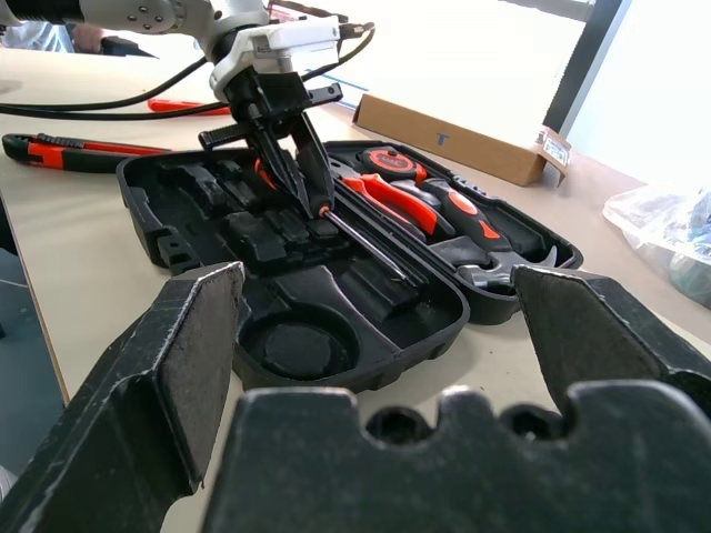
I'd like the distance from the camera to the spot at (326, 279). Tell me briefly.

Approximately 10.0 in.

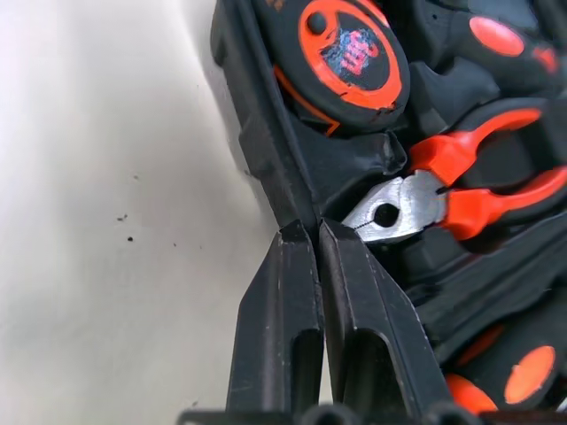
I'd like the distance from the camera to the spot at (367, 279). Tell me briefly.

Approximately 2.8 in.

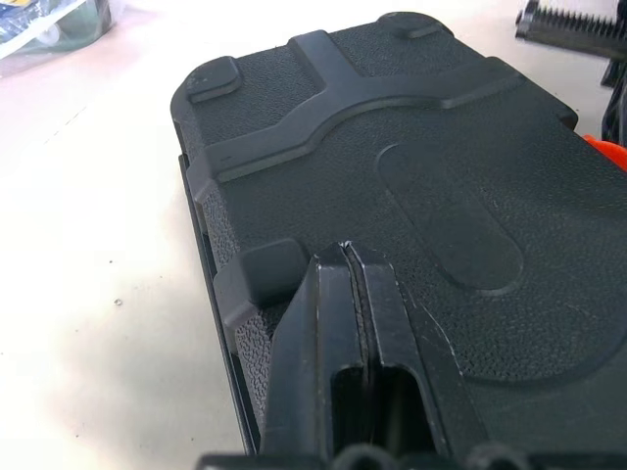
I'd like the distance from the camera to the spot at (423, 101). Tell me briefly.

Approximately 5.6 in.

